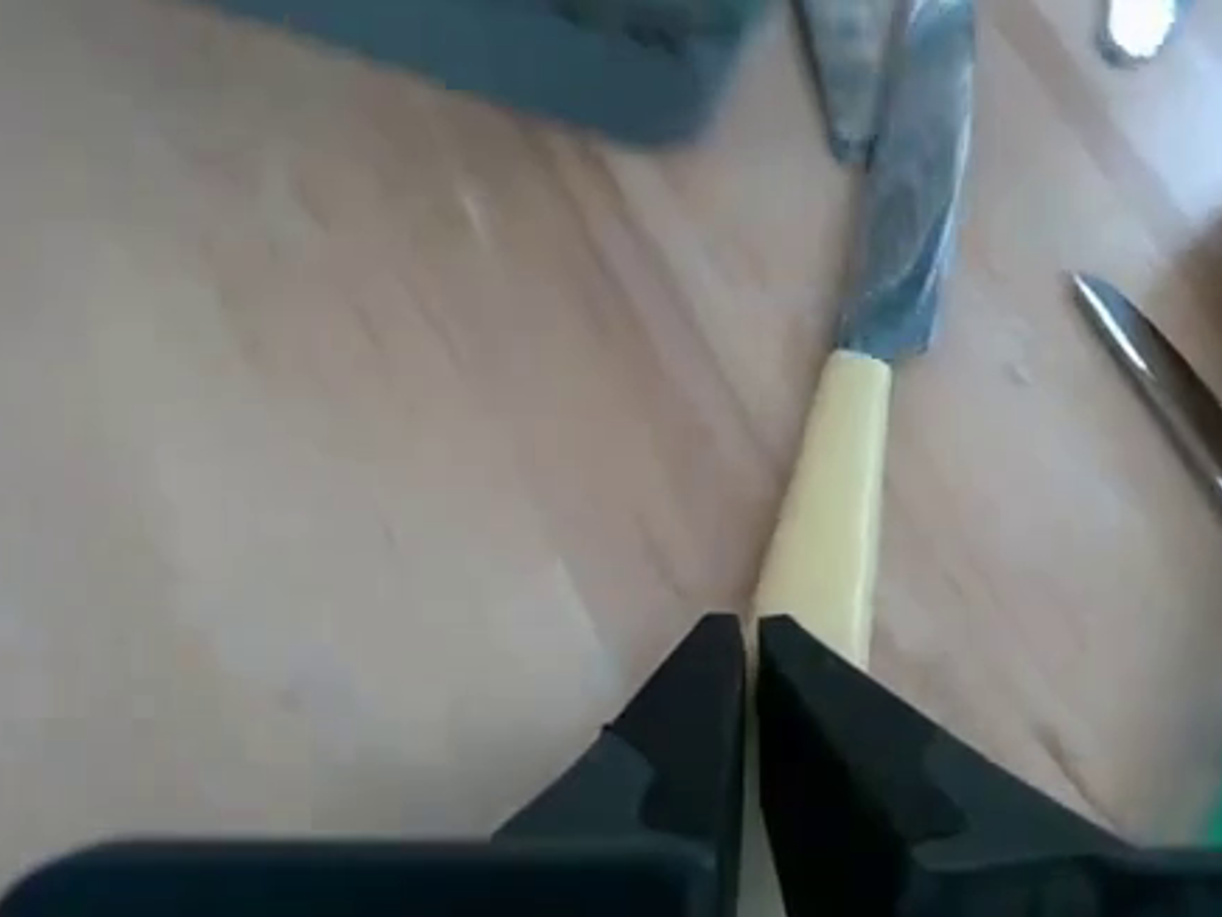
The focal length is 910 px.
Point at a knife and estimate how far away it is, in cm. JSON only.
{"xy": [853, 480], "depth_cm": 12.6}
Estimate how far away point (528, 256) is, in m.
0.130
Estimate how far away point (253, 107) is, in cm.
12.7
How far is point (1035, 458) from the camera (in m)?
0.140
